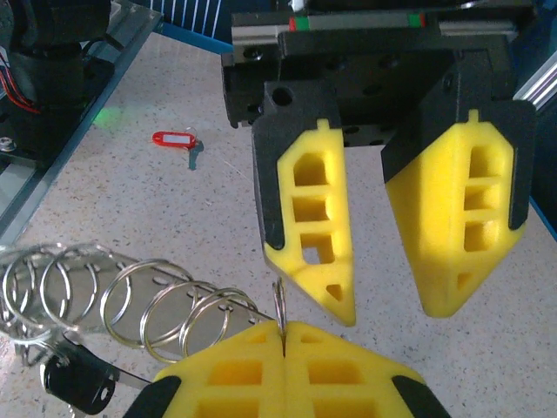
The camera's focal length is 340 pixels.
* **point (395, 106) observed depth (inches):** 4.9
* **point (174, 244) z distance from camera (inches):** 12.2
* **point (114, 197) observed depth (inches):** 12.6
